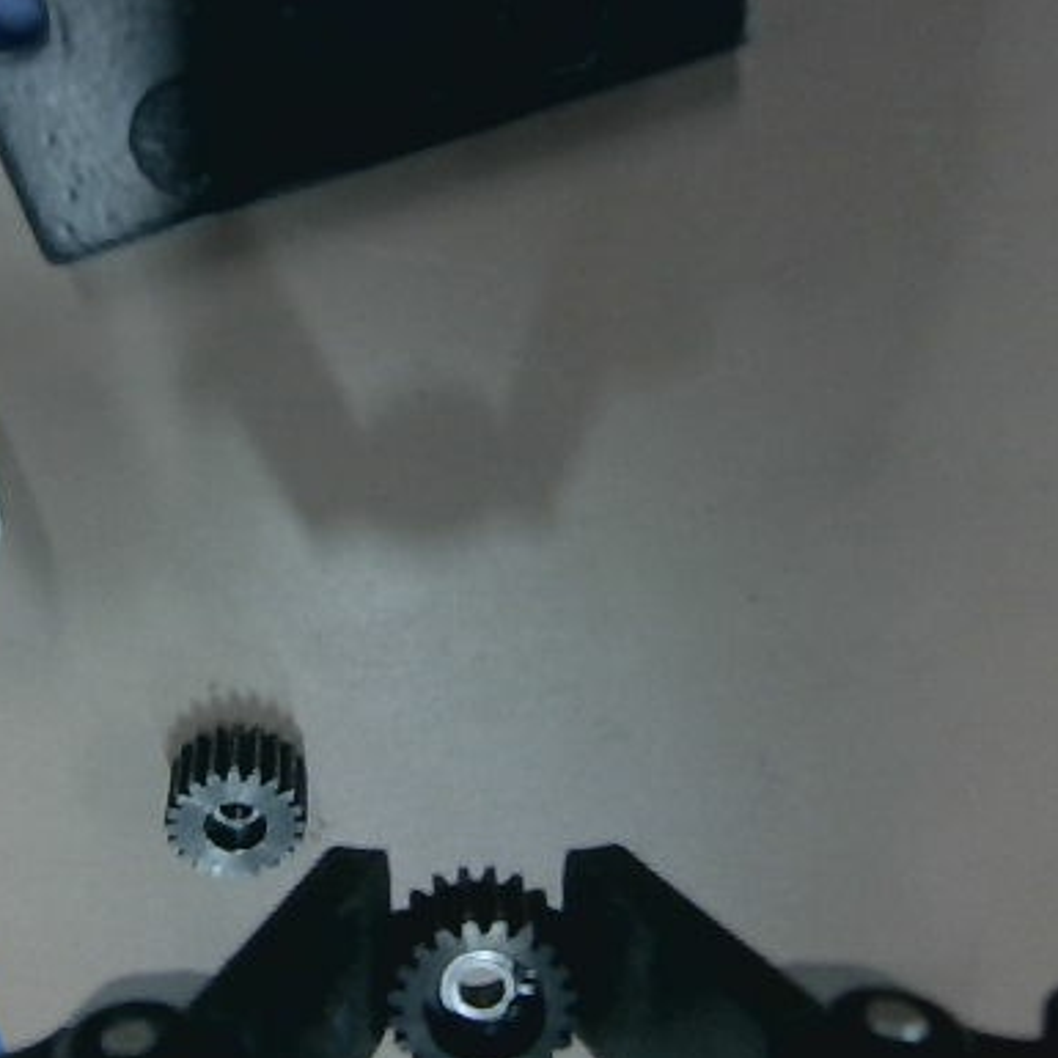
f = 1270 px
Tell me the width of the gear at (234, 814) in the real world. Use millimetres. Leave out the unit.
20
